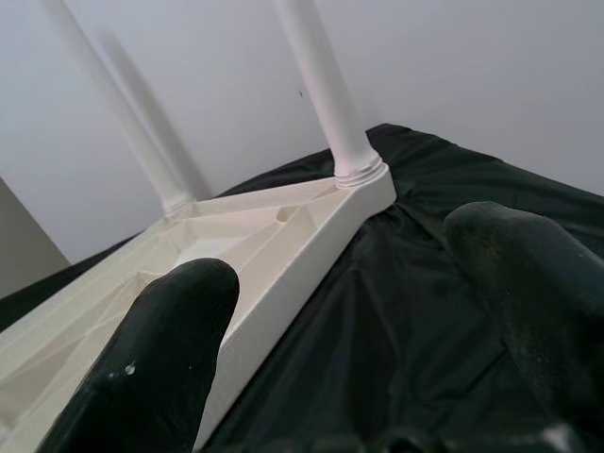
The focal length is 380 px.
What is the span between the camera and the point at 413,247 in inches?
11.02

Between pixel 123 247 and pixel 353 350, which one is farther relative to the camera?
pixel 123 247

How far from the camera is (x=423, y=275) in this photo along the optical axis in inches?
9.71

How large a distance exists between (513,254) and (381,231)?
0.241 meters

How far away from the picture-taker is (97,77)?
1.579 ft

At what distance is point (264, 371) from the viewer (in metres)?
0.227

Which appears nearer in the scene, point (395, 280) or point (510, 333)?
point (510, 333)

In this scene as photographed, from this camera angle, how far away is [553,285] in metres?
0.063

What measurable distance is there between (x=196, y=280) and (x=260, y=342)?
162 millimetres

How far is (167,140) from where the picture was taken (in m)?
0.659

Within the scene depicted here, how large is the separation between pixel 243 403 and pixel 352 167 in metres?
0.208

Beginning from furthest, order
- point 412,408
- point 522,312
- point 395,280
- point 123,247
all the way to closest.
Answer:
point 123,247
point 395,280
point 412,408
point 522,312

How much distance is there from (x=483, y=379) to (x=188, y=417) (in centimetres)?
14.0

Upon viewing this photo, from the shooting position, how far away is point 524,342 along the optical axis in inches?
2.87

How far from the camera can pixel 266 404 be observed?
0.656 ft

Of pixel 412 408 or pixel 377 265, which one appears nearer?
pixel 412 408

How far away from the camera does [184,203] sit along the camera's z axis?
1.832ft

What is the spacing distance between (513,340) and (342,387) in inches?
4.93

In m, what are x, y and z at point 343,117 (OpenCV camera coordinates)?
(0.034, -0.086, 0.316)

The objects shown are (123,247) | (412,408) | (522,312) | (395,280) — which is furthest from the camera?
(123,247)

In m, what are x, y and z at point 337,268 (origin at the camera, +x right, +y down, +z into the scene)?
(0.025, 0.035, 0.286)

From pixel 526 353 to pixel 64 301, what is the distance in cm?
42.7

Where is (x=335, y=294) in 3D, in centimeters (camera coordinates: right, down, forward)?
(2.1, 4.8, 25.2)
